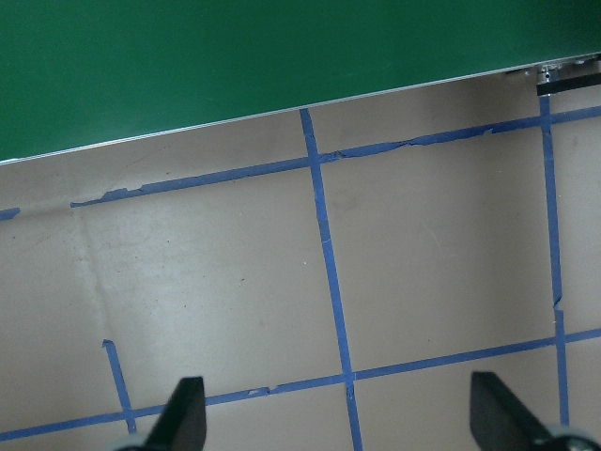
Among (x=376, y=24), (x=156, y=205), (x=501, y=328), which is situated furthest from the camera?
(x=501, y=328)

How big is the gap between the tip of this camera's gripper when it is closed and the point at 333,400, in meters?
0.35

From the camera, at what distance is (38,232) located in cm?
44.5

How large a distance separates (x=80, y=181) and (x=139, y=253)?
9.2 cm

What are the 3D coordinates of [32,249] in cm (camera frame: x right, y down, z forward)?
(-27.8, 2.5, 44.8)

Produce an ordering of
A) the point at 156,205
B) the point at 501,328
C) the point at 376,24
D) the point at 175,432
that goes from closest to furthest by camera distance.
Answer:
the point at 175,432 < the point at 376,24 < the point at 156,205 < the point at 501,328

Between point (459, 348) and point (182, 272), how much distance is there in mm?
310

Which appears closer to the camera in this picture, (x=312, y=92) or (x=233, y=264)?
(x=312, y=92)

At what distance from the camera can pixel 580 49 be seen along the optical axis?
0.36 m

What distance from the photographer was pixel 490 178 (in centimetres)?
44.9

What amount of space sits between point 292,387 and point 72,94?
1.177 ft

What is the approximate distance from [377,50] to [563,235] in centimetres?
28.5

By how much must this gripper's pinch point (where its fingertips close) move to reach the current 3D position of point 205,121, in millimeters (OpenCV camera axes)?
(-92, -143, 200)

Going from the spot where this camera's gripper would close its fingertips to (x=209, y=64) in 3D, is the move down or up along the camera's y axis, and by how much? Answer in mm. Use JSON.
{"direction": "up", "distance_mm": 189}

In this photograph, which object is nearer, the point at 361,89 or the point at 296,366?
the point at 361,89

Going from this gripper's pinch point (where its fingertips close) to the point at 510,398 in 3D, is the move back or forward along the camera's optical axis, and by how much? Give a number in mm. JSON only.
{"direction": "back", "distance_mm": 36}

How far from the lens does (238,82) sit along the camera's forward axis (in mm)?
357

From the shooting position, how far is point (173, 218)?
446mm

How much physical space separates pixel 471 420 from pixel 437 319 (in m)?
0.34

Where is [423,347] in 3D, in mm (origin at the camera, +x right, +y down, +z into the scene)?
(132, 133, 478)

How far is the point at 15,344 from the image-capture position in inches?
18.29

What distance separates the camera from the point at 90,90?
35.6 centimetres

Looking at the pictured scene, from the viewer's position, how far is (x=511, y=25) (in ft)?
1.16

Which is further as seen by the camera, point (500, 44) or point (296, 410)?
point (296, 410)

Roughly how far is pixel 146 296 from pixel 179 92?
219mm

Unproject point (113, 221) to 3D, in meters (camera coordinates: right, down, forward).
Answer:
(-0.193, -0.004, 0.445)

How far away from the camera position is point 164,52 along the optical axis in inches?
13.89
